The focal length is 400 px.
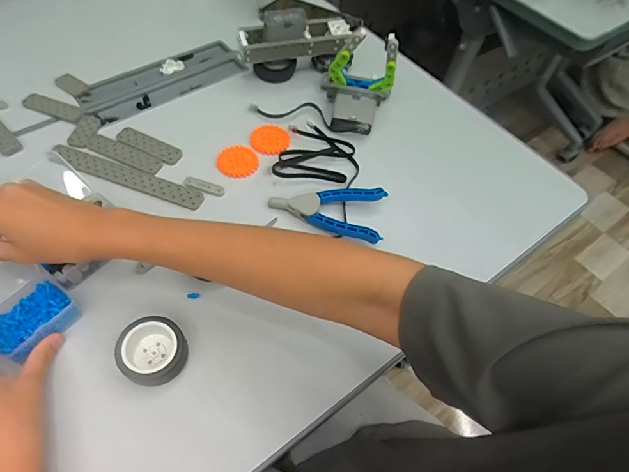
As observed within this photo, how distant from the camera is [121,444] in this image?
310 millimetres

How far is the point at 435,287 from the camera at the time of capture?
266 mm

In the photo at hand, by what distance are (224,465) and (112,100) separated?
0.487m

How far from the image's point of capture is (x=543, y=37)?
0.838 metres

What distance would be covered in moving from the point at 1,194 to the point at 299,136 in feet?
1.107

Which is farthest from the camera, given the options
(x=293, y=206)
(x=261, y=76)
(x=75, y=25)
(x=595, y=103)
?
(x=595, y=103)

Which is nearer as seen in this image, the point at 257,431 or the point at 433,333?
the point at 433,333

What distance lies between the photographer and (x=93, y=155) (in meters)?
0.482

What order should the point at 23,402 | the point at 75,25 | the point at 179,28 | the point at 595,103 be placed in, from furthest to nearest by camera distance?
the point at 595,103, the point at 179,28, the point at 75,25, the point at 23,402

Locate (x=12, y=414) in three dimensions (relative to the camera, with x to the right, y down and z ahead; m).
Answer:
(-0.227, 0.133, 0.275)

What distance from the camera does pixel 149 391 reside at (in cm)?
33.9

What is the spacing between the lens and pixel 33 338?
0.336 meters

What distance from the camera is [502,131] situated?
23.02 inches

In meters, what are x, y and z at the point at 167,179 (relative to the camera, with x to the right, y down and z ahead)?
(-0.177, -0.065, 0.474)

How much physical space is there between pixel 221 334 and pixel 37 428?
0.538 ft

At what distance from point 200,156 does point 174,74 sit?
178 mm

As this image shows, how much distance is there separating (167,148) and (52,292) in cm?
22.6

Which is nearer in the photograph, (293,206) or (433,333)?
(433,333)

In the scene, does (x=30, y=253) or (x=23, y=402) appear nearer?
(x=23, y=402)

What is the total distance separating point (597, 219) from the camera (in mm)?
1303

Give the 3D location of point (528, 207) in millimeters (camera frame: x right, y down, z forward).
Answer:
(302, -37, 604)

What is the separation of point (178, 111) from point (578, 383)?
0.524 metres

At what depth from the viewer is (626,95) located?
146.8 centimetres
